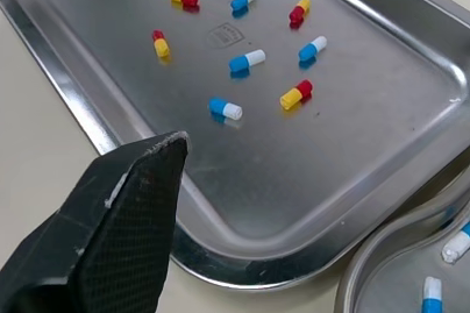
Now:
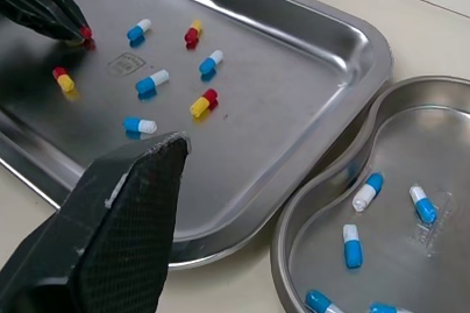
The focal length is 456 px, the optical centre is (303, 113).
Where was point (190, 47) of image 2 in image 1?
[293, 27]
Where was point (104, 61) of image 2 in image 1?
[203, 28]
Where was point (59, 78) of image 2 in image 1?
[156, 42]
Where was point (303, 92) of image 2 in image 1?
[408, 101]
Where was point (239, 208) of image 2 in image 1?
[311, 228]
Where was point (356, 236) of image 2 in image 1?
[439, 294]
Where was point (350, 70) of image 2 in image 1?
[469, 86]
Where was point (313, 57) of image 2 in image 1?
[427, 61]
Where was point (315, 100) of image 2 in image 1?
[421, 114]
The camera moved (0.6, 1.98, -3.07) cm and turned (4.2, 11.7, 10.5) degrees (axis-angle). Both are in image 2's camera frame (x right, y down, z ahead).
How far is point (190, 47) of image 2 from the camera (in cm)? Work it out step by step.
In image 1: (293, 27)
Lens distortion: small
Without the rotation = (293, 27) rotated by (-4.2, -11.7, -10.5) degrees = (186, 71)
Disparity in y = 71 - 47 = 24 px
Pixels from centre = 71 - 113 = -42 px
Depth = (focal length · move down - pixels from centre · move ahead) / disparity = (456 · 1.98 - (-42) · (-3.07)) / 24 = (902.88 - 128.94) / 24 = 773.94 / 24 = 32.2 cm
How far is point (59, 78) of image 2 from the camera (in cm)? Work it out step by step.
In image 1: (156, 42)
Lens distortion: small
Without the rotation = (156, 42) rotated by (-4.2, -11.7, -10.5) degrees = (38, 110)
Disparity in y = 110 - 78 = 32 px
Pixels from centre = 110 - 113 = -3 px
Depth = (focal length · move down - pixels from centre · move ahead) / disparity = (456 · 1.98 - (-3) · (-3.07)) / 32 = (902.88 - 9.21) / 32 = 893.67 / 32 = 27.9 cm
